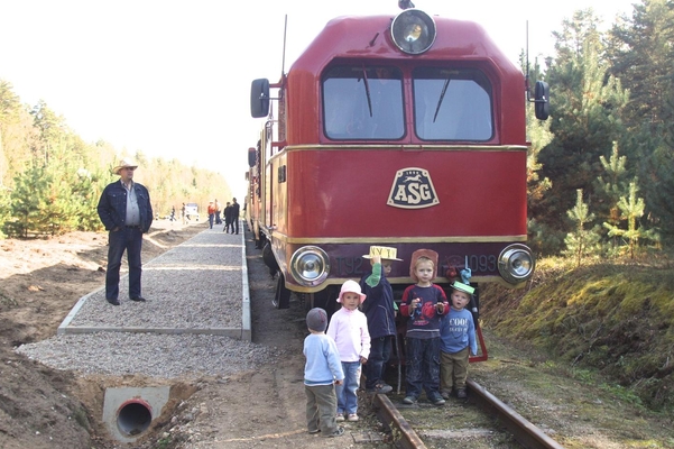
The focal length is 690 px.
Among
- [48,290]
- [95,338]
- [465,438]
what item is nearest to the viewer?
[465,438]

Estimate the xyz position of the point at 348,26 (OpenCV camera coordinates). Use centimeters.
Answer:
(10, -179, 626)

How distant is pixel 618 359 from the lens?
300 inches

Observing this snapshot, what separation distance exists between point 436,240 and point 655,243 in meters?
5.84

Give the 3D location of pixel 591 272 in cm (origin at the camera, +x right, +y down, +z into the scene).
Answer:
(370, 69, 1004)

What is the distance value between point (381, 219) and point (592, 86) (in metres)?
7.63

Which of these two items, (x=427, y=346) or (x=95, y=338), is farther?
(x=95, y=338)

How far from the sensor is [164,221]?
57009mm

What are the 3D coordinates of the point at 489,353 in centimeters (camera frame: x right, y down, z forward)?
(185, 156, 838)

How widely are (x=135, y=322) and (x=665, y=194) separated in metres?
6.74

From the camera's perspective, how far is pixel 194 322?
347 inches

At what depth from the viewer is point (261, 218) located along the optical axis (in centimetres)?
1234

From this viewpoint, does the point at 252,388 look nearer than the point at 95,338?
Yes

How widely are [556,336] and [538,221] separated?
4.13 metres

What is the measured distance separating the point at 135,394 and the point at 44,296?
566 centimetres

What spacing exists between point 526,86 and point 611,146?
6227 millimetres

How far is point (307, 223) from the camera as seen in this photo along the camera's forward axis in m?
6.10

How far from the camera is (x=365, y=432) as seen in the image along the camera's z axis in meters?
5.19

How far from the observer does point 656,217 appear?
8.80 m

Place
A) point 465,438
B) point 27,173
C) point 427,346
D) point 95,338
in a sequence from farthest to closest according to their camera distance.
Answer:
point 27,173 → point 95,338 → point 427,346 → point 465,438

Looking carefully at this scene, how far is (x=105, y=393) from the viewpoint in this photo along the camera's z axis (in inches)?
257

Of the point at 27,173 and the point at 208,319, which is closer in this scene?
the point at 208,319

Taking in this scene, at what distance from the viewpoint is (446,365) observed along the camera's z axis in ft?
20.0
